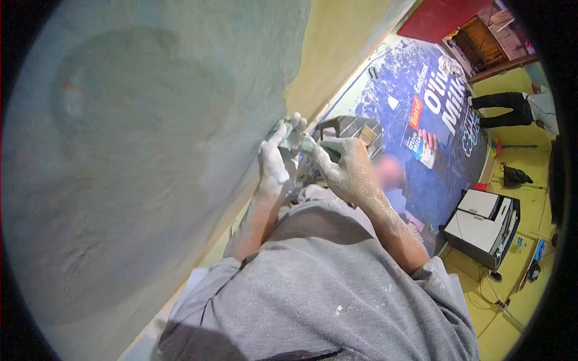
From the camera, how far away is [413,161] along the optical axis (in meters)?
1.334

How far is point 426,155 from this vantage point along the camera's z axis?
4.389 ft

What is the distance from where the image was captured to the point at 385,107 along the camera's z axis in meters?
1.306

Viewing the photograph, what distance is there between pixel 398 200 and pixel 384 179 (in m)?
0.214

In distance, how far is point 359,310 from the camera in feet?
0.471

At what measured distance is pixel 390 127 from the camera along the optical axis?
1.315 meters

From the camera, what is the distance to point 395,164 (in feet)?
4.440

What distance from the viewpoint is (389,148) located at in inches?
52.54

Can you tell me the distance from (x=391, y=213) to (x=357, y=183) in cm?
7.2

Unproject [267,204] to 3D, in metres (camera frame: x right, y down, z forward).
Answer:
(-0.027, 0.041, 0.338)

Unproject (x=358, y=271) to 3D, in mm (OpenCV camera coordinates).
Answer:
(96, 113, 200)

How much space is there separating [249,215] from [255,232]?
1.43 inches

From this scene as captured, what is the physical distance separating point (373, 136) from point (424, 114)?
1.066 m

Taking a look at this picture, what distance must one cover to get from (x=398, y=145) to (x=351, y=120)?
2.482ft

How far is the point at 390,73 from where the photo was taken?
4.181 feet

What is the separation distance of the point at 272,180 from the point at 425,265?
0.307 metres

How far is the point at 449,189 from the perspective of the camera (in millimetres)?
1345

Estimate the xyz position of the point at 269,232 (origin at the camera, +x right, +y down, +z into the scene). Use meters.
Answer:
(-0.025, 0.099, 0.356)
